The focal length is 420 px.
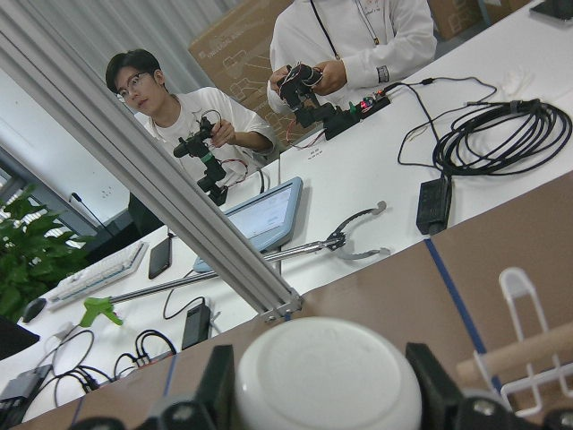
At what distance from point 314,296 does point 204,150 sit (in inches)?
27.73

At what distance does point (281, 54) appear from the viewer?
1.463 metres

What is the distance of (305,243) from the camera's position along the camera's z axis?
895 millimetres

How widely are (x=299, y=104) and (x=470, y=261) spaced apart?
775 millimetres

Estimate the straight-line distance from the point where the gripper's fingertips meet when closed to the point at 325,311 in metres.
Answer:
0.466

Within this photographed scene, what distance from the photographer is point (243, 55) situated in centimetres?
281.3

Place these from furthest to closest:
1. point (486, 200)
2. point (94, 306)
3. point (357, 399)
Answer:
point (94, 306)
point (486, 200)
point (357, 399)

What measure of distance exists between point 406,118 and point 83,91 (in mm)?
773

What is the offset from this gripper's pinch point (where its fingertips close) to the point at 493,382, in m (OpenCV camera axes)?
(0.196, 0.112, 0.260)

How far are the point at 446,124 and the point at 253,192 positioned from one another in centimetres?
54.9

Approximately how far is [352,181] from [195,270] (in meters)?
0.434

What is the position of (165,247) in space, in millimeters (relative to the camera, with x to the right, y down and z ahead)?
(-373, 99, 1260)

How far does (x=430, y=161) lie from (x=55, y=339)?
46.23 inches

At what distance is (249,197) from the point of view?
1.195 m

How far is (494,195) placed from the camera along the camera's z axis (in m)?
0.692

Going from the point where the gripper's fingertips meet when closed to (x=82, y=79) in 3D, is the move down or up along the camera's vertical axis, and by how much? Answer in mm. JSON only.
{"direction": "up", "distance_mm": 201}

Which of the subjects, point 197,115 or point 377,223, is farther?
point 197,115

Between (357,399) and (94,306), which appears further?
(94,306)

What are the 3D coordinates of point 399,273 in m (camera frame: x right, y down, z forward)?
(0.157, 0.083, 0.588)

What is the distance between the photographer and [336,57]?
137.7cm

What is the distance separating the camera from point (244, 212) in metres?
1.088

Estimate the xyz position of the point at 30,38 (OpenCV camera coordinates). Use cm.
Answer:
(-25.6, -17.6, 41.1)

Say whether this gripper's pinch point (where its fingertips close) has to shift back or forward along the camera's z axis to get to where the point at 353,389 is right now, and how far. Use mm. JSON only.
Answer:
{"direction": "back", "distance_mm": 39}

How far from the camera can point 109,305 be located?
3.417 ft

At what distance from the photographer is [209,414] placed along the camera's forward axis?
11.4 cm

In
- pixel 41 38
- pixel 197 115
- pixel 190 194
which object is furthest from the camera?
pixel 197 115

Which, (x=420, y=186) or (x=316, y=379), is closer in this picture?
(x=316, y=379)
